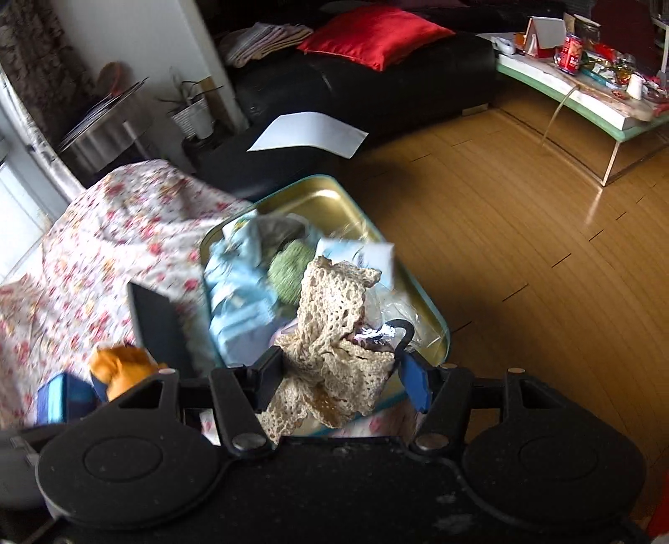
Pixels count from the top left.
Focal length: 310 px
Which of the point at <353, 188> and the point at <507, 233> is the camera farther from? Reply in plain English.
Depth comparison of the point at <353, 188> and the point at <507, 233>: the farther is the point at <353, 188>.

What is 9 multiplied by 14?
126

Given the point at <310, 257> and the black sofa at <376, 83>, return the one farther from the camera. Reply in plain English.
Between the point at <310, 257> and the black sofa at <376, 83>, the greater distance from the camera belongs to the black sofa at <376, 83>.

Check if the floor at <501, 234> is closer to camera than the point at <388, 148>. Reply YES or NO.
YES

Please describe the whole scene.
A black gripper holds a cream, openwork knitted or crocheted piece over a gold-coloured tray of mixed items, which sits on a floral cloth. Behind it are a black sofa with a cushion, a brown wooden floor and a low table covered in clutter.

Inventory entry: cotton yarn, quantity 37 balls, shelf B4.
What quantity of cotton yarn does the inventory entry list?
37 balls

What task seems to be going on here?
The gripper seems to be picking up or putting down a piece of cream knitwork at the tray.

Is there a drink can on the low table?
Yes, there is.

